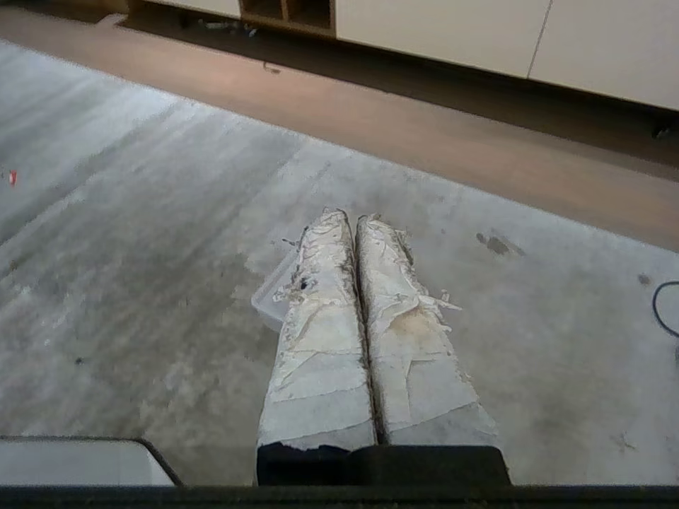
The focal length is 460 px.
As far as I can tell, pixel [323, 49] is 1.602 m from the camera.
Measured in 3D, the distance from pixel [574, 431] to pixel [247, 115] is 1.116 m.
Pixel [347, 80] lies at roughly 1.448 m from the camera.
The nearer to the camera, of pixel [10, 213] and pixel [247, 115], is pixel [10, 213].
